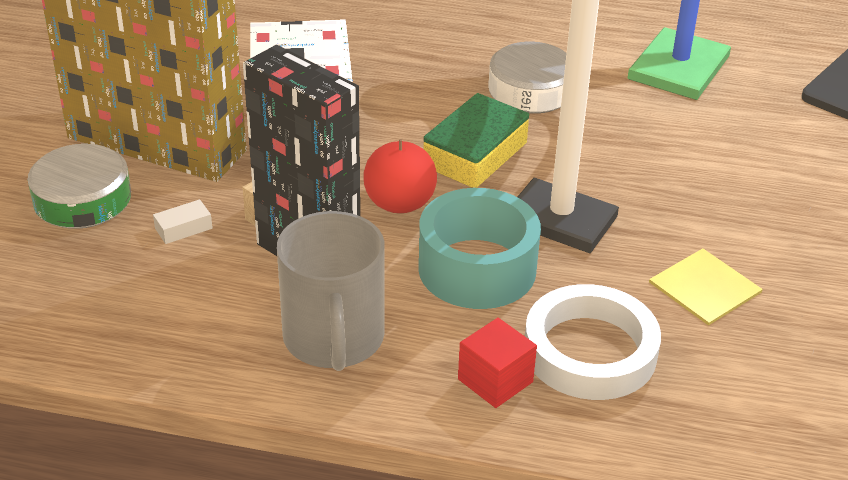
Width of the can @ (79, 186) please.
My estimate is 3.2 in.

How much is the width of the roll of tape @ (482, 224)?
3.8 in, roughly.

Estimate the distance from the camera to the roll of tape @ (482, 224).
Roughly 43.7 in.

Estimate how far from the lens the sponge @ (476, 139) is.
I'd estimate 46.4 in.

